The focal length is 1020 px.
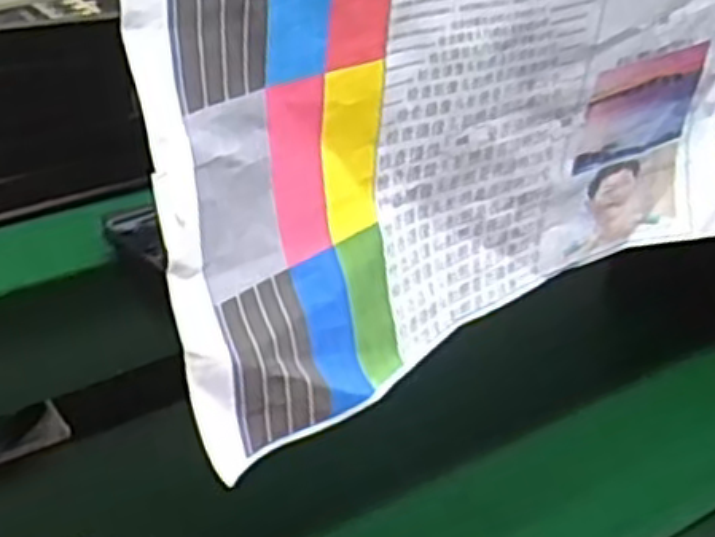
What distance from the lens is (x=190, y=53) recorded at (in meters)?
0.28

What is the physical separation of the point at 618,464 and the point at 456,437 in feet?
0.99

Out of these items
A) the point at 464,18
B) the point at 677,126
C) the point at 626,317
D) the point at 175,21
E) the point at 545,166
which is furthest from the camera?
the point at 626,317

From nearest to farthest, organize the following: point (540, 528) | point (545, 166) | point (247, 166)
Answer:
point (247, 166)
point (545, 166)
point (540, 528)

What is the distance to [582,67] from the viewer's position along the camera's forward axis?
1.294 ft

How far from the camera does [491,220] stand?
41.2cm

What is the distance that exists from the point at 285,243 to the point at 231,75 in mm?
62

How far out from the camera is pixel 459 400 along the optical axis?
1030 mm

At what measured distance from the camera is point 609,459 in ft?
2.44

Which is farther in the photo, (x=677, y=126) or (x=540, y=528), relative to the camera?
(x=540, y=528)

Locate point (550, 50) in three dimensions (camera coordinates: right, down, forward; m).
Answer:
(0.069, -0.079, 0.375)

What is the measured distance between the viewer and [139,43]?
0.886 feet

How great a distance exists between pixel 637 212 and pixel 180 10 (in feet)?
0.89

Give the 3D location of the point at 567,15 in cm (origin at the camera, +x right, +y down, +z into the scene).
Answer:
(7.4, -9.0, 36.9)

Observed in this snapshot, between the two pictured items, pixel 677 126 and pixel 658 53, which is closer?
pixel 658 53

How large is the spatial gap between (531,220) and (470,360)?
2.054 feet

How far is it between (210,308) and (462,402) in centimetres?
74.8

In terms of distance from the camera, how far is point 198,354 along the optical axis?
1.007ft

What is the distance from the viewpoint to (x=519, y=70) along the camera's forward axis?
1.225 feet

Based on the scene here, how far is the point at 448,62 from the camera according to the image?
35.2cm

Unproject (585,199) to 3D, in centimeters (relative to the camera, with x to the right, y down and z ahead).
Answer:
(9.6, -2.9, 44.6)

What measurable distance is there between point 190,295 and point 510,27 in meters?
0.15
